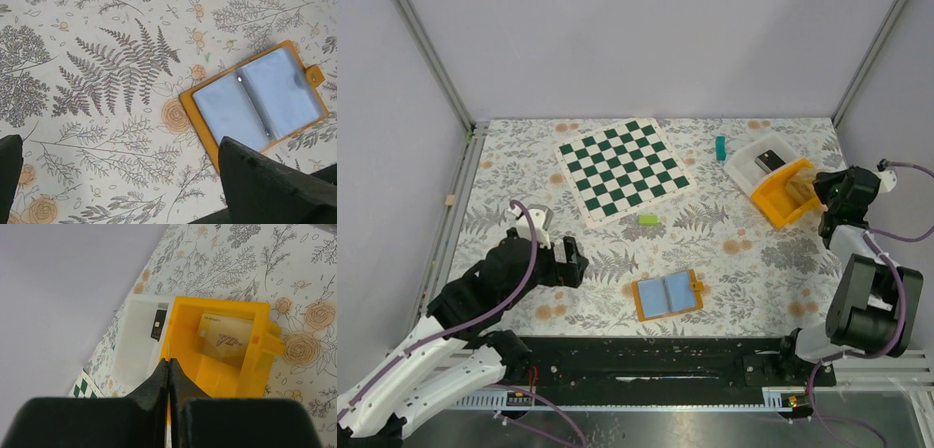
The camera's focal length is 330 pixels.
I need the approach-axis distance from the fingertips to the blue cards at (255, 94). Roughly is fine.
around 7 inches
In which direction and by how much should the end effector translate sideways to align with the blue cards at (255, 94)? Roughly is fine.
right by 6 inches
